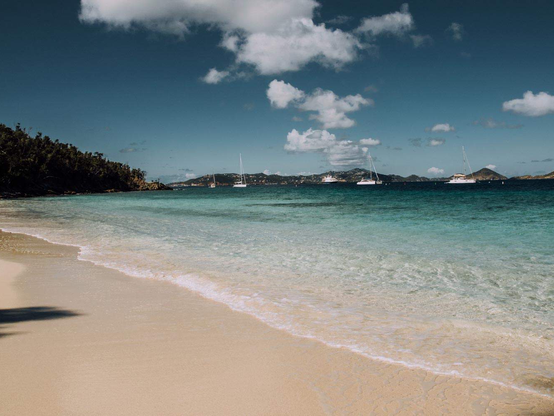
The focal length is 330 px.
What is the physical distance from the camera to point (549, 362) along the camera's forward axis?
399cm

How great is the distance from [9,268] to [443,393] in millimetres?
10125

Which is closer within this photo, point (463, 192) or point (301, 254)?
point (301, 254)

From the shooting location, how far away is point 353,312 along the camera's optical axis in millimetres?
5695

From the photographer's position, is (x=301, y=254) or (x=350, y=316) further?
(x=301, y=254)

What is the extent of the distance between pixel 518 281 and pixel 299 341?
19.9ft

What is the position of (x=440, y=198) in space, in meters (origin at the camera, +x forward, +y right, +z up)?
(49.24, 24.36, 1.36)

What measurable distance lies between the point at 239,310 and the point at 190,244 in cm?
770

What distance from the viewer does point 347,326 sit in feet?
16.6

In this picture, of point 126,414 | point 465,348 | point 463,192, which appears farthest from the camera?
point 463,192

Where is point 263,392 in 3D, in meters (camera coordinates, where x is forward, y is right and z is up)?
(3.27, -0.13, -1.82)

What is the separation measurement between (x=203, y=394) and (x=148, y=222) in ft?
68.1

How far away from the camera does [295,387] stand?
336cm

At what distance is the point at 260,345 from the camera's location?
170 inches

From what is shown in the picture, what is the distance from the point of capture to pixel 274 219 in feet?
76.1

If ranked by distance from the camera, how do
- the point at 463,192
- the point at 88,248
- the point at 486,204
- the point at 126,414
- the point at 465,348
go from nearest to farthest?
the point at 126,414 → the point at 465,348 → the point at 88,248 → the point at 486,204 → the point at 463,192

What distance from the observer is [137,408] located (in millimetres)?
2951

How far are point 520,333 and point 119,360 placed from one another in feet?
18.0

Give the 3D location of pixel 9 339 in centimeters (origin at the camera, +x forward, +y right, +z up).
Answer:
(429, -349, -171)

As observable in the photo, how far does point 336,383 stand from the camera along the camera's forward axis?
346 centimetres

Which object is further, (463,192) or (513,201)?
(463,192)

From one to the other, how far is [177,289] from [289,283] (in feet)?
8.07

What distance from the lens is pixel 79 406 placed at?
2951 millimetres
